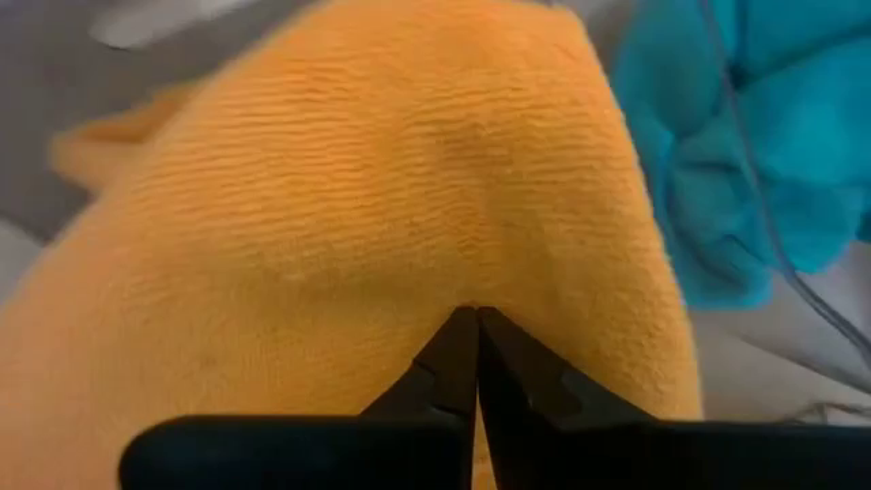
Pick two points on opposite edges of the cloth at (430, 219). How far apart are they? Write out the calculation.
Real span ≈ 13.6 cm
Edge pixels: (36, 266), (644, 194)
Apparent span = √((644 - 36)² + (266 - 194)²) = 612 px
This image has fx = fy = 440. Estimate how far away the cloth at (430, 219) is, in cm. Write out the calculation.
Depth = focal length × real span / apparent span = 440 × 13.6 / 612 = 9.8 cm
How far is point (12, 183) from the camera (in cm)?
16.0
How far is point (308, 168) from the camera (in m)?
0.10
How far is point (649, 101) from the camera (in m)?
0.18
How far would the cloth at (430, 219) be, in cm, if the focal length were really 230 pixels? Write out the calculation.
Depth = focal length × real span / apparent span = 230 × 13.6 / 612 = 5.1 cm
